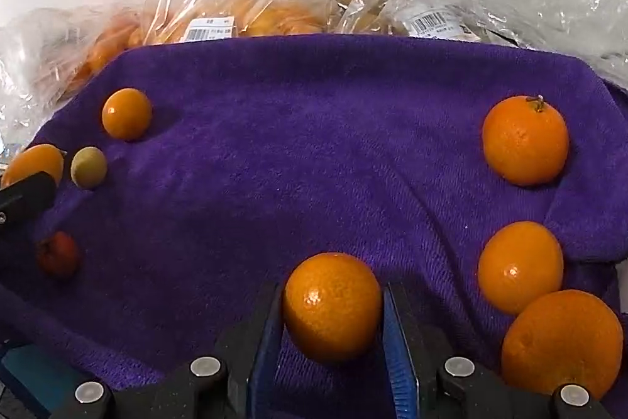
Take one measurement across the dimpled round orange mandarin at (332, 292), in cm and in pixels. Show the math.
Physical span ≈ 3.3 cm
Endpoints: (332, 252), (332, 363)
Span in the image = 363 − 252 = 111 px
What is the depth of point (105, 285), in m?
0.154
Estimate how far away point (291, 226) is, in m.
0.168
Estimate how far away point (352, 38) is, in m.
0.220
